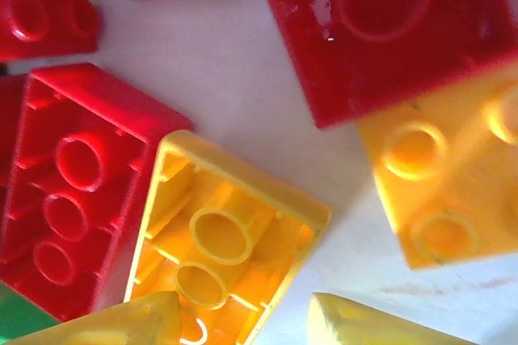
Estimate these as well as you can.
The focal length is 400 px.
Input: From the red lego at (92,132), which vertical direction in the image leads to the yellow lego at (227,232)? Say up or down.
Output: Down
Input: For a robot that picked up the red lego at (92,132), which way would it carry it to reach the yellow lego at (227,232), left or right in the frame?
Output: Right
